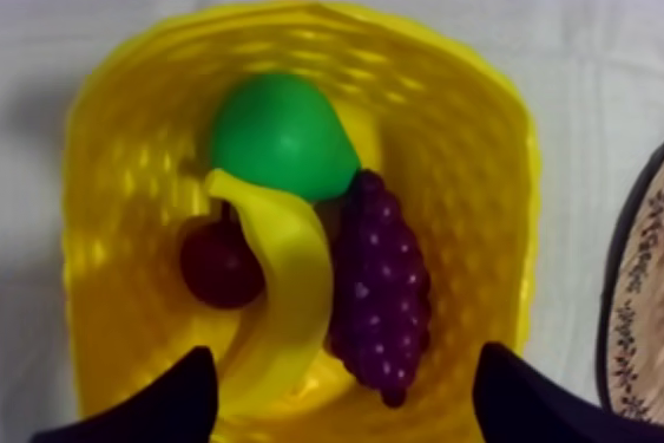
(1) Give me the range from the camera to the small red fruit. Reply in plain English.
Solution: It's roughly 23.4 centimetres from the lens.
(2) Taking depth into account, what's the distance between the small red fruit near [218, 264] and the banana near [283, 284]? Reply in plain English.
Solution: Roughly 3.7 centimetres.
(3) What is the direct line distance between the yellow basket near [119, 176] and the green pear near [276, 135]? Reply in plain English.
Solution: Around 7.8 centimetres, point to point.
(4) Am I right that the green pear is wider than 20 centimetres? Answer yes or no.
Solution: no
